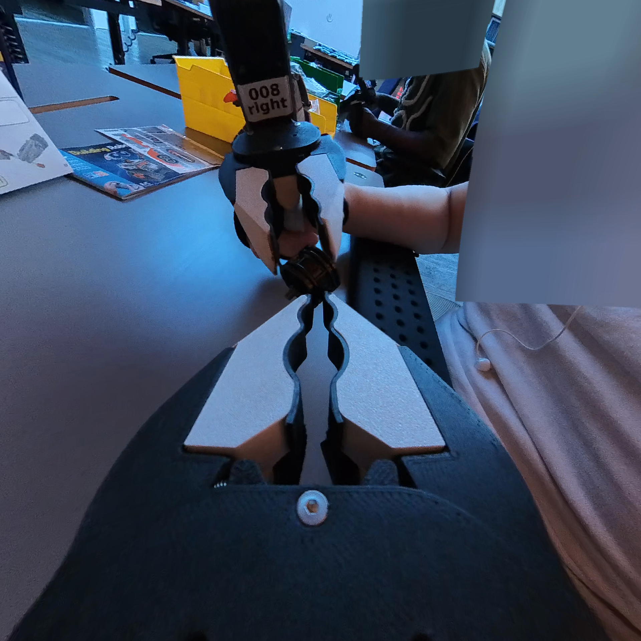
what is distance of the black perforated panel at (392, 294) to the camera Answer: 31.1 centimeters
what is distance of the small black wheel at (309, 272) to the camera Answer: 14.1 centimeters
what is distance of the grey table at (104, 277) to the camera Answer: 23.5 centimeters
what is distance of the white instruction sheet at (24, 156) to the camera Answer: 27.6 centimeters
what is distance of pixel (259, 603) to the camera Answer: 4.0 centimeters
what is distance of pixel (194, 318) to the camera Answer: 23.4 centimeters
